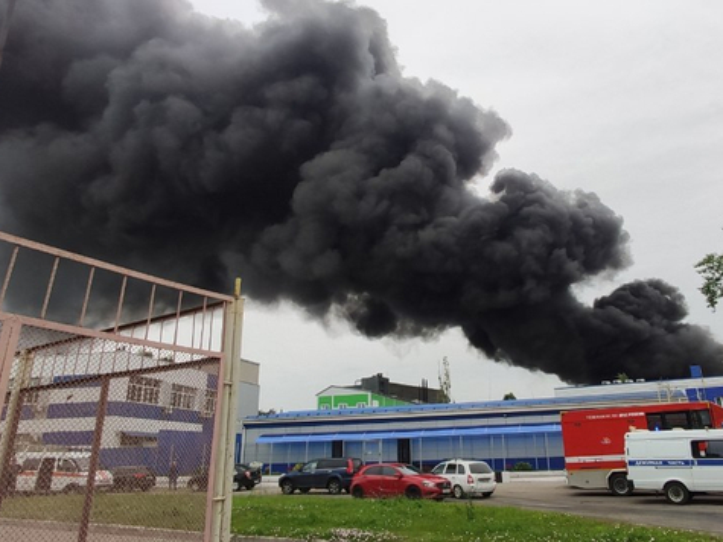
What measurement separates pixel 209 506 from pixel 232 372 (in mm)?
887

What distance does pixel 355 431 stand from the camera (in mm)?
34032

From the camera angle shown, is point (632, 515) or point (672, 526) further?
point (632, 515)

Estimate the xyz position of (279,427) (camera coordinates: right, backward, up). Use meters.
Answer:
(-5.16, -36.19, -9.77)

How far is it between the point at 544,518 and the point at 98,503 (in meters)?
7.94

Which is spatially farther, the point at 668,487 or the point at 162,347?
the point at 668,487

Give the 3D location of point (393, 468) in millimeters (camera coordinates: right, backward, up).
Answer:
(933, -17234, -5841)

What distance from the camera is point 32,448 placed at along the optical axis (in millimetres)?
3921

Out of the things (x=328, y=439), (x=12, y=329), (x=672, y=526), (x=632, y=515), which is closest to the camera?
(x=12, y=329)

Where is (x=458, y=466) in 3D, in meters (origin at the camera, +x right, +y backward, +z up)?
(2.90, -17.43, -5.85)

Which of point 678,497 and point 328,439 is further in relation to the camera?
point 328,439

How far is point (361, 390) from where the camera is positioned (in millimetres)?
54960

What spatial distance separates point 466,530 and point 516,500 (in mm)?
7912

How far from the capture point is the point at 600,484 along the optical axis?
16964 millimetres

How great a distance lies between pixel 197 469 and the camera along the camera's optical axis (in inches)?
159

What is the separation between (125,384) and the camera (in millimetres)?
4137

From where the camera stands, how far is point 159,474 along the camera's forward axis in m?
3.95

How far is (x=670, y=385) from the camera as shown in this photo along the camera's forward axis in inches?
1140

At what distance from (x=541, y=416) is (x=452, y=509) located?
21.0 metres

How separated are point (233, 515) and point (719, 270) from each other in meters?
20.3

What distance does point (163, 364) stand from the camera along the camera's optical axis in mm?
4031

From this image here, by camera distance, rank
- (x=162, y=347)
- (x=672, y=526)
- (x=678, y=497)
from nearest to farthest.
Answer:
(x=162, y=347), (x=672, y=526), (x=678, y=497)

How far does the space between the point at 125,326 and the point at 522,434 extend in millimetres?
29375
